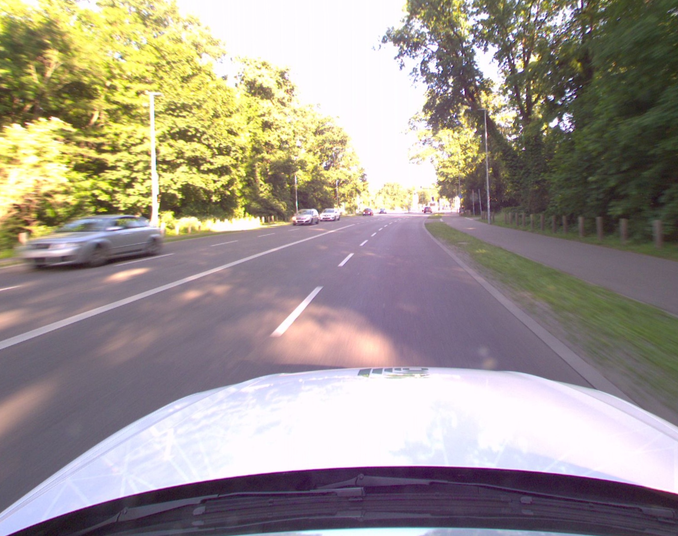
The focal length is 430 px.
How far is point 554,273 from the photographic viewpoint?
8623mm

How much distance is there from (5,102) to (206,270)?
878 inches

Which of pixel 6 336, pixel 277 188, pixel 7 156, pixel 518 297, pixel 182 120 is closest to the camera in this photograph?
pixel 6 336

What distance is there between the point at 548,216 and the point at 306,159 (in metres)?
51.2

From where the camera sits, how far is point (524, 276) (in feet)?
28.3

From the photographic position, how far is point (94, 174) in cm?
3125

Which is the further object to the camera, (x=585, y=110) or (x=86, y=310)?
(x=585, y=110)

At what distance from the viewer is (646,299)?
6117 millimetres

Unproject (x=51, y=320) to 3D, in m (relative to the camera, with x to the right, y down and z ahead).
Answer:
(-3.88, 0.65, 6.58)

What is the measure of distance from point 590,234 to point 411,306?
12856 millimetres

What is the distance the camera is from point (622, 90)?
34.9 feet

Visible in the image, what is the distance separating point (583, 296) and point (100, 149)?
32170 mm

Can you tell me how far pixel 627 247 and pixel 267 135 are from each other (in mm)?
43693

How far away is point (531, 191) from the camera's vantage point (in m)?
27.5

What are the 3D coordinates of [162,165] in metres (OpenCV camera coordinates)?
(-11.56, -6.89, 29.60)

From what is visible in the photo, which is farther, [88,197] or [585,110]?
[88,197]

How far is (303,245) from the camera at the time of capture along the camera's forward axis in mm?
17547

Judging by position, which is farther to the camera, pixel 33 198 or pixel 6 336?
pixel 33 198

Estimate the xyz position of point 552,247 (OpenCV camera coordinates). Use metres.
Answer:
(6.98, -0.62, 13.39)

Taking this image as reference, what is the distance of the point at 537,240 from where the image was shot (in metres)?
16.1

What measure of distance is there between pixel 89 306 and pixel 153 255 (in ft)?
26.2

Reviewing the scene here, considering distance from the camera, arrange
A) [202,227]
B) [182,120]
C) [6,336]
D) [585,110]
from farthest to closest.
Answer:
[202,227]
[182,120]
[585,110]
[6,336]

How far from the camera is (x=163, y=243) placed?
51.1ft
